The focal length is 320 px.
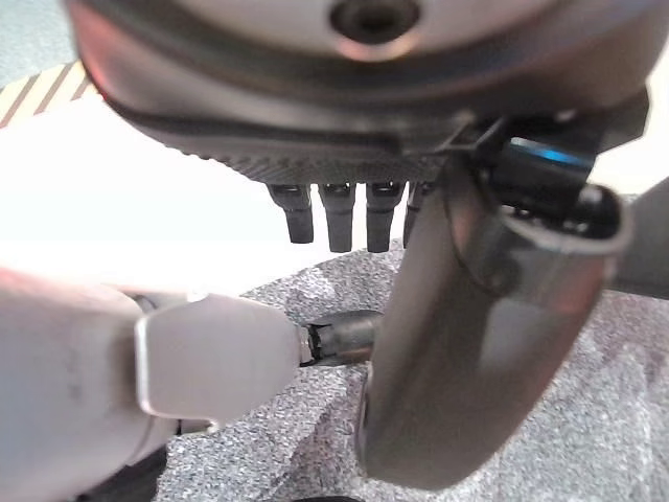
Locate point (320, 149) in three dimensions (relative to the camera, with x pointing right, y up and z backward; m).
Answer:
(-0.007, 0.025, -0.069)

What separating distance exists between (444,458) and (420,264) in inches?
2.17

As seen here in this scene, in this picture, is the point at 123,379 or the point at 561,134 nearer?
the point at 561,134

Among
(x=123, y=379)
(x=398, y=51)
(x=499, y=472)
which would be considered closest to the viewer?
(x=398, y=51)

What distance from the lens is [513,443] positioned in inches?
16.83

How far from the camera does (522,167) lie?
0.06 meters

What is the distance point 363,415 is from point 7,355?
94 millimetres

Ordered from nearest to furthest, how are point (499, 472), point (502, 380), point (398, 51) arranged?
1. point (398, 51)
2. point (502, 380)
3. point (499, 472)

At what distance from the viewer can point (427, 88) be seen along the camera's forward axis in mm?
54

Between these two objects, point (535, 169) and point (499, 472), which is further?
point (499, 472)

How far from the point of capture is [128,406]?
10.2cm

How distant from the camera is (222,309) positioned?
142 millimetres

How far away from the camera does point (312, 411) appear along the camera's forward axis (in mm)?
422

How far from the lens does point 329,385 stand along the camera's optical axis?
1.415 ft

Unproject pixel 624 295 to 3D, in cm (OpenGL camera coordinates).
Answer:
(41.1, -4.8, -47.7)

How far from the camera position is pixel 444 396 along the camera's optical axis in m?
0.08

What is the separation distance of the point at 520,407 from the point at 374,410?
0.04 metres

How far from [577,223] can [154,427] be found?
0.14 m

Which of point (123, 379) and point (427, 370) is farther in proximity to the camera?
point (123, 379)

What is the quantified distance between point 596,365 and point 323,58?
564mm

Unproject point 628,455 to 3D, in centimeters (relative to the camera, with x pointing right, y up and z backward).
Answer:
(38.1, -26.4, -43.1)

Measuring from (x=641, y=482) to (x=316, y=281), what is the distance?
52.5 cm

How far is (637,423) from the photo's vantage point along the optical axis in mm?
440
